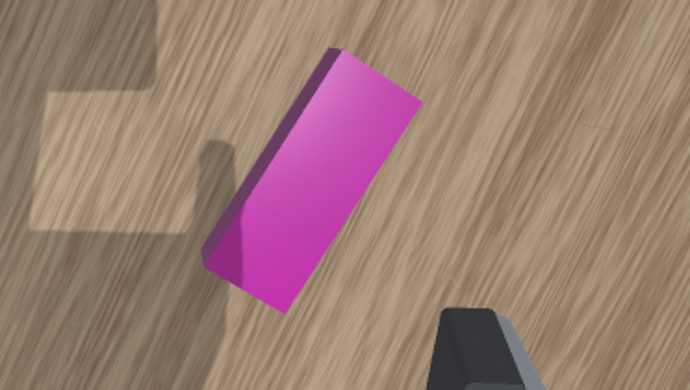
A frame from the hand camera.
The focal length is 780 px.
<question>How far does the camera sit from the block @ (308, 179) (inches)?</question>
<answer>13.4</answer>
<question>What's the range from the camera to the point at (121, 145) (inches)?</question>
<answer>13.7</answer>
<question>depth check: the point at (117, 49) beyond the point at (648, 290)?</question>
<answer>No.</answer>
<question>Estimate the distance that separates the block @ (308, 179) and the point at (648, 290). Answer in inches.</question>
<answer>7.7</answer>
